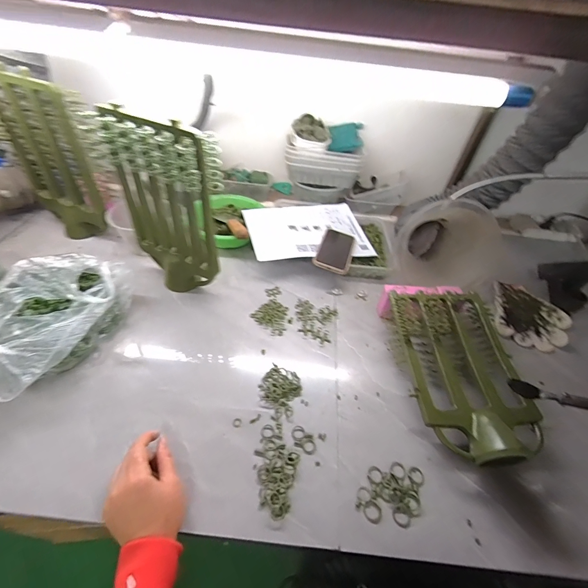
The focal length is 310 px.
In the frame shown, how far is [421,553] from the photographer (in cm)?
38.3

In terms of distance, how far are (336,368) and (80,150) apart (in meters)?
0.671

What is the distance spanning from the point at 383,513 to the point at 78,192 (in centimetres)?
86.6

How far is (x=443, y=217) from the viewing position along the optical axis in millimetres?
715

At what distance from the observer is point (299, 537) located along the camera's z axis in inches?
15.19

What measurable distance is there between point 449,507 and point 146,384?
486mm

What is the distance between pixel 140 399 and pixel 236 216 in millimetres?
509

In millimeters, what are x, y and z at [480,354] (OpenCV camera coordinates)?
(348, 113, 576)

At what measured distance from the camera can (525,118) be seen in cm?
70.3

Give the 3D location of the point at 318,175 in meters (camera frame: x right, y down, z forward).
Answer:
(0.069, -0.333, 0.863)

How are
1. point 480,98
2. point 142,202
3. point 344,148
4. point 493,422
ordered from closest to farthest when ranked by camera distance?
point 493,422 < point 480,98 < point 142,202 < point 344,148

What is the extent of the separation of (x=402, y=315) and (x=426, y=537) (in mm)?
317

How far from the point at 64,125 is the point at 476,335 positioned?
900 mm

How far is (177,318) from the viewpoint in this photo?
628 mm

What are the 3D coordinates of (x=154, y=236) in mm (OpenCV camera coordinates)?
(-287, -120, 637)

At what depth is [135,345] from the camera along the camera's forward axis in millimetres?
567

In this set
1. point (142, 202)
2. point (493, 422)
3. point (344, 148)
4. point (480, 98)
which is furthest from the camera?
point (344, 148)

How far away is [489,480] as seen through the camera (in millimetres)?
444

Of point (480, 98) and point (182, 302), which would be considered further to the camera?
point (182, 302)

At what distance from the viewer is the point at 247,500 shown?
410 mm

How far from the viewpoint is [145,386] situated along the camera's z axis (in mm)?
508

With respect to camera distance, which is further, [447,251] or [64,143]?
[447,251]

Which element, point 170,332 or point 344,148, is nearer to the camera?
point 170,332
